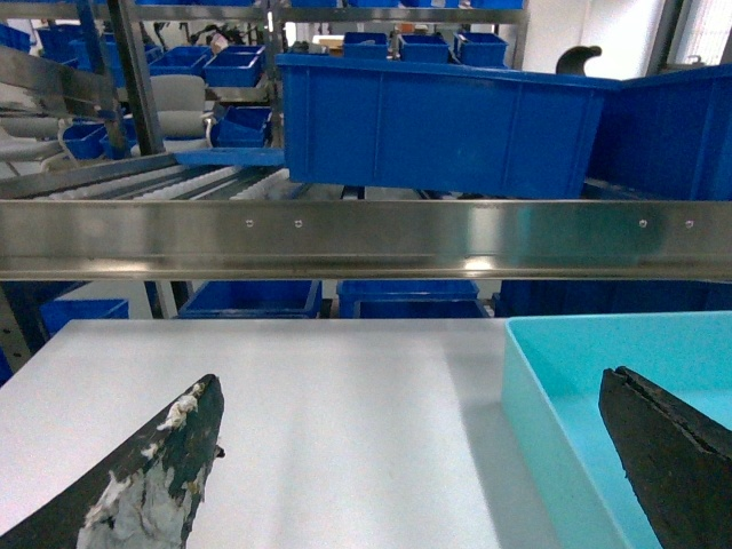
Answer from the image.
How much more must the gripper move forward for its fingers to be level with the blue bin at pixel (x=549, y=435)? 169 mm
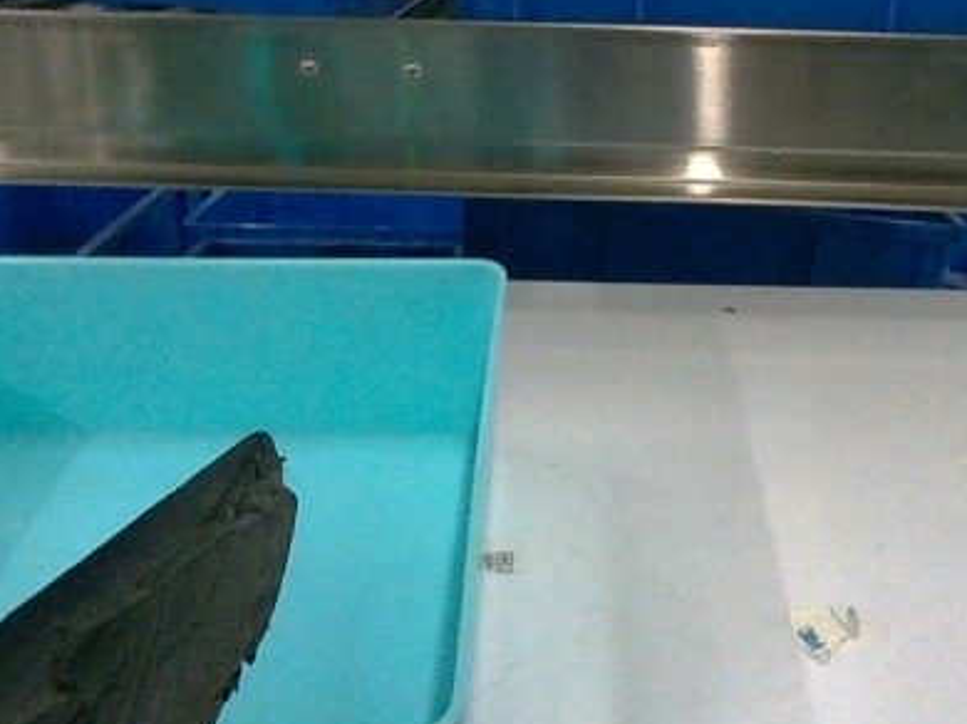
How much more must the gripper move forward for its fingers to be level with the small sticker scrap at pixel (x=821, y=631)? 198 mm
